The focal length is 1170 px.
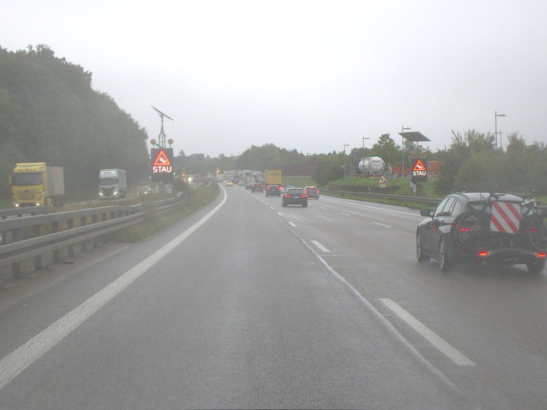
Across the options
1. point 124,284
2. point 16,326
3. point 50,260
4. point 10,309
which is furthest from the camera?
point 50,260

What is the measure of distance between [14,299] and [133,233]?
16395mm

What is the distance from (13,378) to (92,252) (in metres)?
17.5

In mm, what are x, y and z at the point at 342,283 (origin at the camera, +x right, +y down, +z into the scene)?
(1102, 1256, 18856)

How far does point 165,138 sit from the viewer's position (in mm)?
72059

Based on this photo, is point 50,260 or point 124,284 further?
point 50,260

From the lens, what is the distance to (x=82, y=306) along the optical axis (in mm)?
14920

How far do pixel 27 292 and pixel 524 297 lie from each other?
713 cm

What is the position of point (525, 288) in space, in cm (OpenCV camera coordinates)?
(353, 117, 1646)

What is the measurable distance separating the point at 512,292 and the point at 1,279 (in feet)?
25.4

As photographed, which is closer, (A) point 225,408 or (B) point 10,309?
(A) point 225,408

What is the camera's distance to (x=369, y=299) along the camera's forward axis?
1621 cm

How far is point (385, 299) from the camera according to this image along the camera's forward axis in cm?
1622

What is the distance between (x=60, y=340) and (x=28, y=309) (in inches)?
136

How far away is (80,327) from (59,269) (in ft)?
30.5

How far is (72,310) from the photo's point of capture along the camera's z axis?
14447 mm

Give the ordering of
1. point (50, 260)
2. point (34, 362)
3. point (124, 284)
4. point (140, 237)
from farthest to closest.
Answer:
point (140, 237) > point (50, 260) > point (124, 284) > point (34, 362)

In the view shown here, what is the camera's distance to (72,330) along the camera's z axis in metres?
12.4

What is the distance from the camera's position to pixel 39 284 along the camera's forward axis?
1845cm

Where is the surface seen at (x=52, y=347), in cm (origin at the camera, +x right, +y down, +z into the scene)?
(-212, 136, 1123)

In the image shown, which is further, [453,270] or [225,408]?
[453,270]

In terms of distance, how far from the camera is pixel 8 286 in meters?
18.1

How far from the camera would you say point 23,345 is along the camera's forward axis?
444 inches
